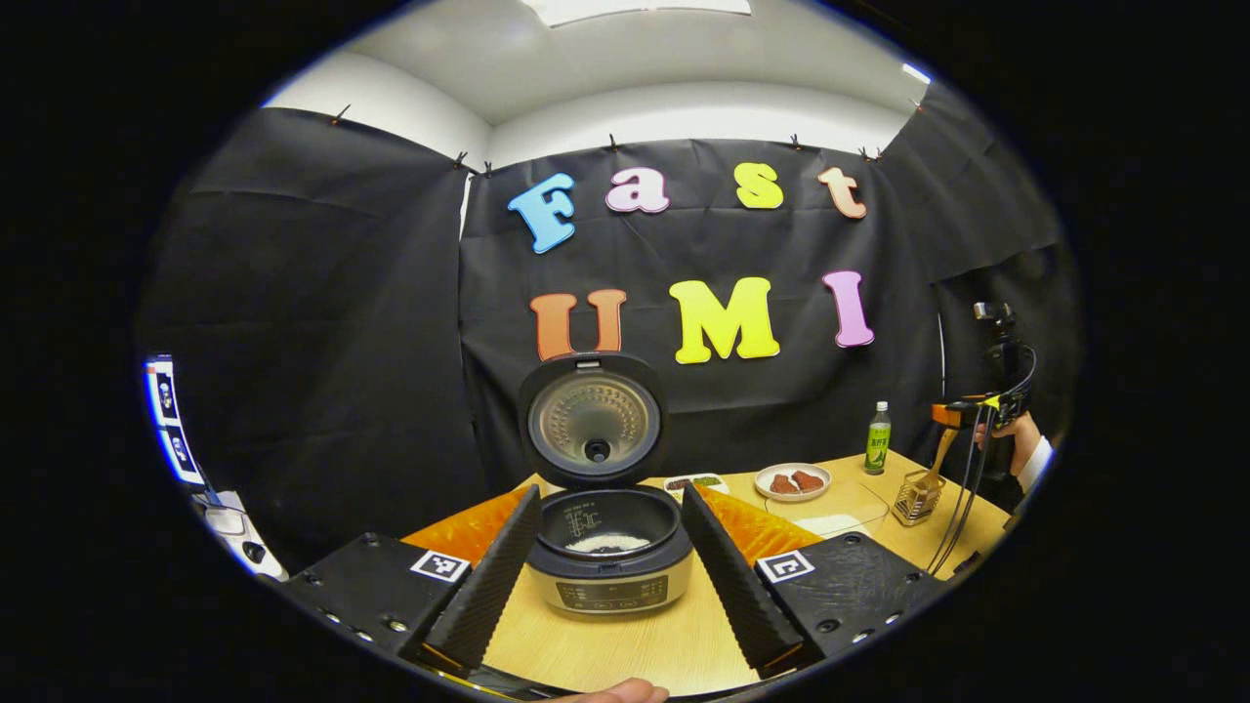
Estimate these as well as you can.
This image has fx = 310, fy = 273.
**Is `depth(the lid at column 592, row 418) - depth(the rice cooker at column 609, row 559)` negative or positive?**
positive

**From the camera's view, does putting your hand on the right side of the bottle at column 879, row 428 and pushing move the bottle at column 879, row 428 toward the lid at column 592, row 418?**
yes

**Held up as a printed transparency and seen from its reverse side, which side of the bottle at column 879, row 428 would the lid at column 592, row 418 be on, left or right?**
right

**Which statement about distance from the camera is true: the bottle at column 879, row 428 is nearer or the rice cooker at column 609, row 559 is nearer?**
the rice cooker is nearer

